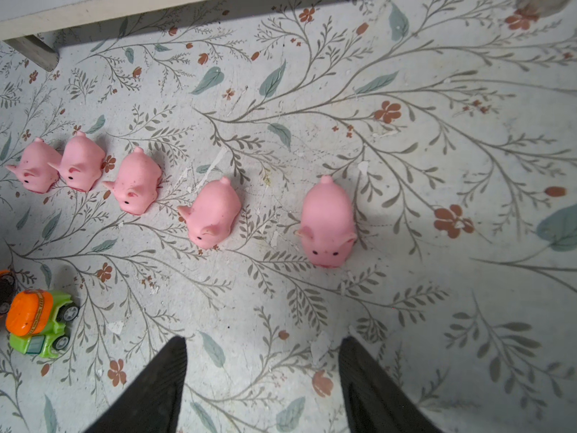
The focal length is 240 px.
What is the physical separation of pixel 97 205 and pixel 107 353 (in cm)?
12.0

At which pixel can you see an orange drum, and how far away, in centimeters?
(38,322), 16.6 centimeters

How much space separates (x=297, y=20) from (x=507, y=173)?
180mm

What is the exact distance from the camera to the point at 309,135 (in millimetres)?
178

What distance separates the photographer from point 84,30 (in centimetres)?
26.2

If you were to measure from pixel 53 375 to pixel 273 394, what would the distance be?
0.191 m

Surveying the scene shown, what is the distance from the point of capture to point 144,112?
0.712 ft

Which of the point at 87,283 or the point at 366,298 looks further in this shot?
the point at 87,283

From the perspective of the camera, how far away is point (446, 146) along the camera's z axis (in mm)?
158

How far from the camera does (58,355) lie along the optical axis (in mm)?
185

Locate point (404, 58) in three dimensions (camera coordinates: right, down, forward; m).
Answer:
(0.078, -0.102, 0.174)

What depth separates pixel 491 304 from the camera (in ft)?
0.456

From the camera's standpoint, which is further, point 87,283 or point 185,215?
point 87,283

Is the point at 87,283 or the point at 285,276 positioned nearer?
the point at 285,276

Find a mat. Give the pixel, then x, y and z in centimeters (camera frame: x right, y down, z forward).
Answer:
(124, 267), at (-13.7, 4.0, 19.0)

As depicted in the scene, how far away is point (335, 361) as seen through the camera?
148 millimetres

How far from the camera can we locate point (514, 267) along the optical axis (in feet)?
0.460

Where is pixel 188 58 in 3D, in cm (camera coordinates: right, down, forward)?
(-9.5, -14.0, 21.7)

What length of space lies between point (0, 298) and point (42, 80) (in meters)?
0.241
